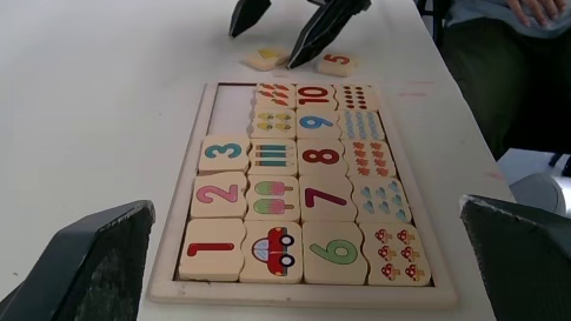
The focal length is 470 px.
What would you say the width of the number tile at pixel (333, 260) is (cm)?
Maybe 2.6 centimetres.

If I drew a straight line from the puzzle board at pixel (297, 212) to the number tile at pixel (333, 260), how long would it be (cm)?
Close to 3.4 centimetres.

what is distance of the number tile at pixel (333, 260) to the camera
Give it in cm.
It's about 20.9 centimetres away.

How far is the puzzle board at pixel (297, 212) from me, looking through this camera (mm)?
234 millimetres from the camera.

